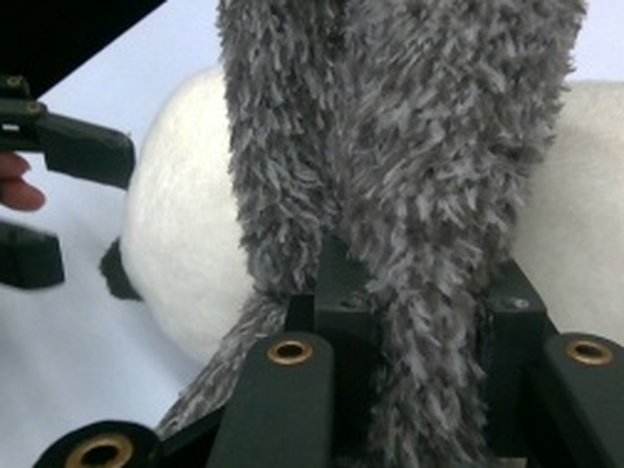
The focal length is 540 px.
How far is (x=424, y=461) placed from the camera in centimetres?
7.6

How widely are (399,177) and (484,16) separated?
27 millimetres

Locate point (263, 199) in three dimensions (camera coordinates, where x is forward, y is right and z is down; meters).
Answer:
(0.103, -0.009, -0.007)

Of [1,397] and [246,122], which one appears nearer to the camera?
[246,122]

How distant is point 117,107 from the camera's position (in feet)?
1.41

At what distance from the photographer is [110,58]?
47.9cm

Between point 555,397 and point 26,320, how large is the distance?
34.0cm

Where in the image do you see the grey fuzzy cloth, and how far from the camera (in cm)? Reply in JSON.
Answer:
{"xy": [397, 125], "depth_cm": 8.4}

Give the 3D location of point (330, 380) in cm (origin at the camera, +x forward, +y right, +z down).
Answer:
(6.6, 0.2, 1.8)

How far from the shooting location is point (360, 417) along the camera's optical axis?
0.259ft

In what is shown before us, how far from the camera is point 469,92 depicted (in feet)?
0.26

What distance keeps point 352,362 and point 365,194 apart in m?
0.03

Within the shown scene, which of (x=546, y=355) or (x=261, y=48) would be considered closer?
(x=546, y=355)

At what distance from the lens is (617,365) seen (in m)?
0.07

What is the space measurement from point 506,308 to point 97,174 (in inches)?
8.13

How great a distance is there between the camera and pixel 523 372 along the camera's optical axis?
0.07 metres

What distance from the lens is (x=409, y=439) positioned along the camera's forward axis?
76mm

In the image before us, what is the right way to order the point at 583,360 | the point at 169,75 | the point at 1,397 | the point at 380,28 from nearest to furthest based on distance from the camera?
the point at 583,360, the point at 380,28, the point at 1,397, the point at 169,75
